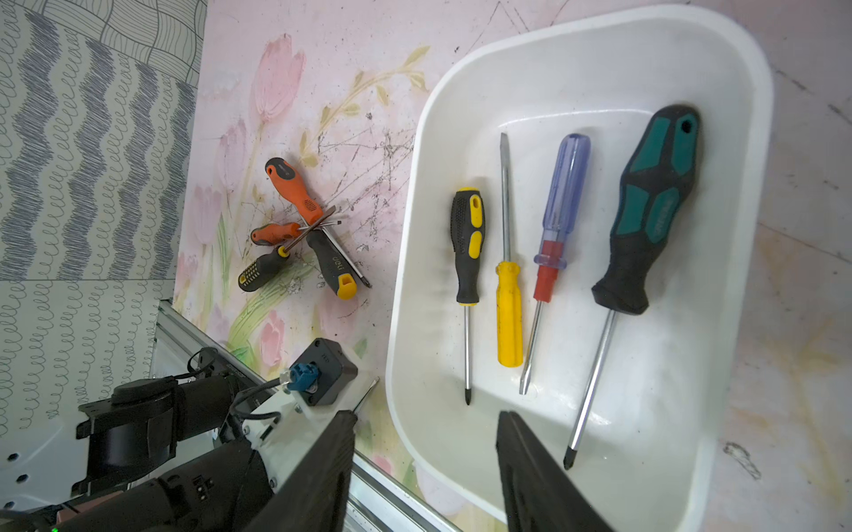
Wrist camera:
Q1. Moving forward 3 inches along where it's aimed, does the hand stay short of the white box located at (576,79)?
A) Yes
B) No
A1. A) Yes

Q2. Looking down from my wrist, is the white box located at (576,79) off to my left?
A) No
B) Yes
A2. A) No

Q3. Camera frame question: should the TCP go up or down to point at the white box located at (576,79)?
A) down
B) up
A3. B) up

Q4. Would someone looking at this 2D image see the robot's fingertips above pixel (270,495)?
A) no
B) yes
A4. B) yes

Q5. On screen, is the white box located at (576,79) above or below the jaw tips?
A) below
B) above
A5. B) above

